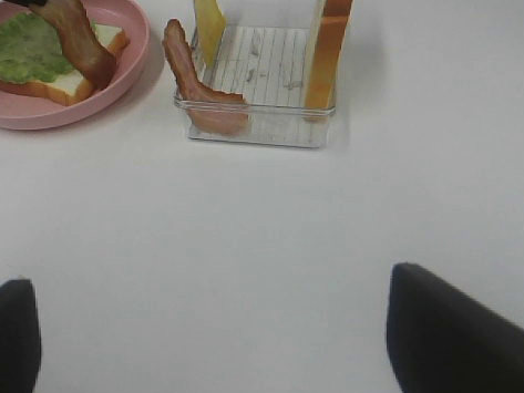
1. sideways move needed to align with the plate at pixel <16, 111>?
Left by 16.8 cm
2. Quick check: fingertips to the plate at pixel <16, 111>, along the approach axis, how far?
40.8 cm
